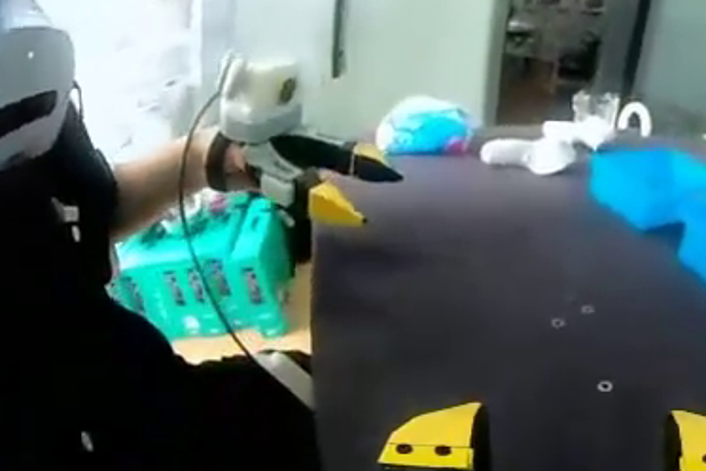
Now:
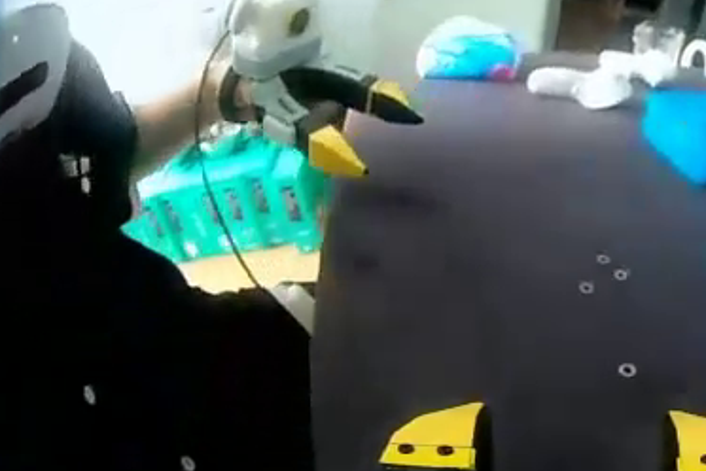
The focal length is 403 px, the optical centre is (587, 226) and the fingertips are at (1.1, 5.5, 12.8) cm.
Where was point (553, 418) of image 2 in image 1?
[546, 430]
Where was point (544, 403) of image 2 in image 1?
[535, 418]
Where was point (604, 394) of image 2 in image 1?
[589, 406]
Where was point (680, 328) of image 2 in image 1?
[647, 348]
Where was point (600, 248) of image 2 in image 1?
[566, 289]
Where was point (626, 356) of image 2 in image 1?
[603, 375]
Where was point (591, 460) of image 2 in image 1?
[587, 462]
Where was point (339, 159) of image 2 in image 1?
[339, 210]
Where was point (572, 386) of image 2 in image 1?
[559, 402]
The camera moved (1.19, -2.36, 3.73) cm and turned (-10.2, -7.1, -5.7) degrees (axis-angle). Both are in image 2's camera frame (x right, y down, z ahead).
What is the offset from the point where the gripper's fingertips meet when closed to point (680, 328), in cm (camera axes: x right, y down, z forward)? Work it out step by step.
Match in image 1: (647, 348)
Lens distortion: small
With the camera's turn undone = (647, 348) rotated by (10.2, 7.1, 5.7) degrees = (687, 283)
Parallax in y = 283 - 328 = -45 px
Pixels from centre = 283 - 226 = 57 px
Depth = (focal length × move down - pixels from centre × move ahead) / parallax = (403 × (-2.36) - 57 × 3.73) / (-45) = (-951.08 - 212.61) / (-45) = -1163.69 / (-45) = 25.9 cm
Right of the camera ≈ 6.2 cm
Down from the camera ≈ 6.8 cm
Offset = (right, down, depth) - fingertips = (6.2, 6.8, 25.9) - (1.1, 5.5, 12.8) = (5.1, 1.3, 13.1) cm
Between the fingers? no
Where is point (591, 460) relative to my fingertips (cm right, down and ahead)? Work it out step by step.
Match in image 1: (587, 462)
Lens distortion: large, but it has little effect on this depth
With the camera's turn undone = (587, 462) rotated by (10.2, 7.1, 5.7) degrees = (617, 376)
Parallax in y = 376 - 460 = -84 px
Pixels from centre = 376 - 226 = 150 px
Depth = (focal length × move down - pixels from centre × move ahead) / parallax = (403 × (-2.36) - 150 × 3.73) / (-84) = (-951.08 - 559.5) / (-84) = -1510.58 / (-84) = 18.0 cm
Right of the camera ≈ 0.2 cm
Down from the camera ≈ 12.0 cm
Offset = (right, down, depth) - fingertips = (0.2, 12.0, 18.0) - (1.1, 5.5, 12.8) = (-0.9, 6.5, 5.2) cm
Between the fingers? no
